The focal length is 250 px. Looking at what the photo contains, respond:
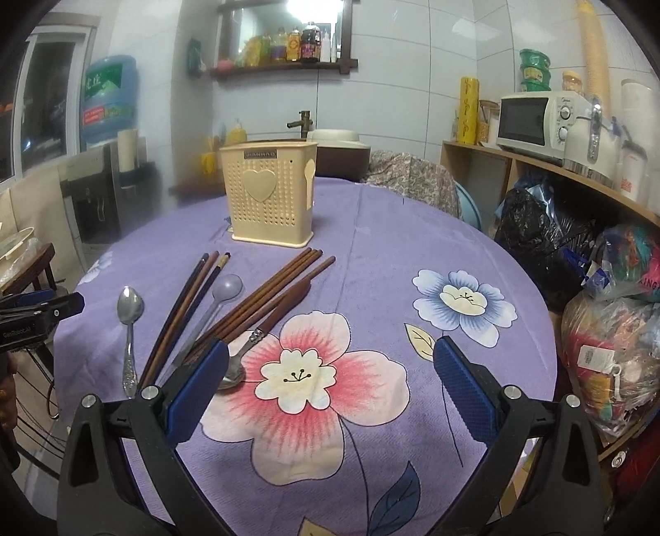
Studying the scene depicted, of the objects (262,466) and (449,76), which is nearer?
(262,466)

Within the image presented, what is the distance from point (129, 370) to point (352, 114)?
134.8 cm

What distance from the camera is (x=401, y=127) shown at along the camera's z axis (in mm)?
1159

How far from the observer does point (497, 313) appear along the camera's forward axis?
0.25 metres

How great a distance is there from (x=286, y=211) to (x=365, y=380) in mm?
258

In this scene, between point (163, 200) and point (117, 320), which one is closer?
point (117, 320)

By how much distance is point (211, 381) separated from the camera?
0.09 meters

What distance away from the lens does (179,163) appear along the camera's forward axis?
3.036 feet

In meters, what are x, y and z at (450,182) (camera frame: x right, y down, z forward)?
(0.461, -0.322, 0.861)

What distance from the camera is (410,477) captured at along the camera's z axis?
0.11 m

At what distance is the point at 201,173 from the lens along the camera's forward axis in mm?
1114

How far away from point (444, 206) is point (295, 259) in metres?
0.77

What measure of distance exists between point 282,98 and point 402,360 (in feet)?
4.41

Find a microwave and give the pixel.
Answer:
(532, 122)

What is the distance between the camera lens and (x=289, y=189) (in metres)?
0.34

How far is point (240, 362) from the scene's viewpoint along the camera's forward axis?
0.643 feet

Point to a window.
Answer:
(45, 107)

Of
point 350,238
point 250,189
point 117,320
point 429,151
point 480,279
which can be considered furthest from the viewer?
point 429,151

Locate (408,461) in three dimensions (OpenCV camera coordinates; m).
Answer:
(0.052, 0.129, 0.125)
